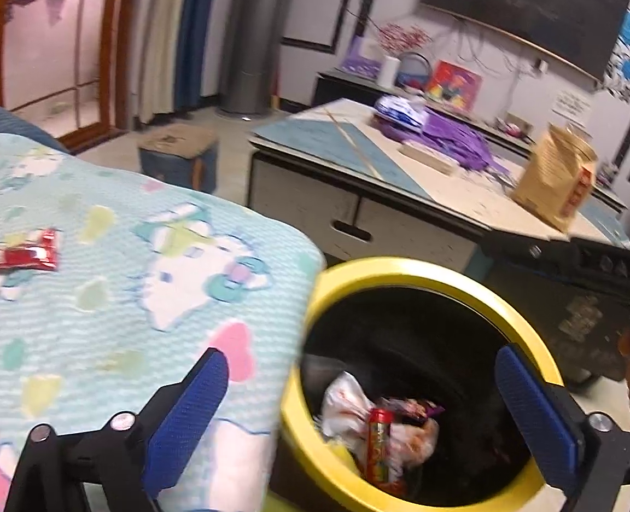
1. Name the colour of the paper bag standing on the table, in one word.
Brown
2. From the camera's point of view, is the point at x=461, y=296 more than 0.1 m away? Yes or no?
yes
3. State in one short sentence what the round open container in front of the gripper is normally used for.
It is normally used for holding rubbish.
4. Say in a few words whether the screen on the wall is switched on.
No, it looks off.
